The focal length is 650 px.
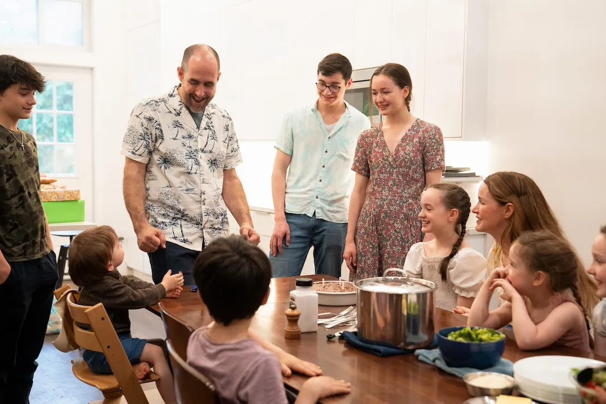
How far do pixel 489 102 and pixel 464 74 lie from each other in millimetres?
284

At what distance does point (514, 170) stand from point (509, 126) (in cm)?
26

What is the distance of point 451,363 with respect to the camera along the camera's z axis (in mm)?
1527

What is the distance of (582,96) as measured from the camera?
136 inches

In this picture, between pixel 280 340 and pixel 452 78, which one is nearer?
pixel 280 340

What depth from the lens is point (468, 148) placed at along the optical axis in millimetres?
4026

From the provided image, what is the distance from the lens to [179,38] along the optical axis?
636cm

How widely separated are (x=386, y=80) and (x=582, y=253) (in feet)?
5.14

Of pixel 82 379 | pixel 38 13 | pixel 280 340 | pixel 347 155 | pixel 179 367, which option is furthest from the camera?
pixel 38 13

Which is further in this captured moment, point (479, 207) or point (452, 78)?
point (452, 78)

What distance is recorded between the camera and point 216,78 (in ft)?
8.76

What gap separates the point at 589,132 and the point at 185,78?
7.08 ft

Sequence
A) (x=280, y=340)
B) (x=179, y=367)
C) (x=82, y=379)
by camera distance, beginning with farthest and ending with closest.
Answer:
(x=82, y=379) → (x=280, y=340) → (x=179, y=367)

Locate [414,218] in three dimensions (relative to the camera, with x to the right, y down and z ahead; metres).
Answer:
(0.49, 0.07, 2.86)

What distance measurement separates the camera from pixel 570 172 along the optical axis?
139 inches

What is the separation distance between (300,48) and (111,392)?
3.27 meters

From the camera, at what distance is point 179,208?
105 inches

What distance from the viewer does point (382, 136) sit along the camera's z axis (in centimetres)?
293

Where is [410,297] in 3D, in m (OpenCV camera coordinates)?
(0.27, 0.24, 1.61)

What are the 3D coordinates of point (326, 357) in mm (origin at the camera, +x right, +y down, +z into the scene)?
(60, 397, 1650)

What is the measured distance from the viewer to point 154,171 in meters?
2.67

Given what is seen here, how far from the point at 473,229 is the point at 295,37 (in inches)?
83.5

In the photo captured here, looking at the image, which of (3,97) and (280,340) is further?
(3,97)
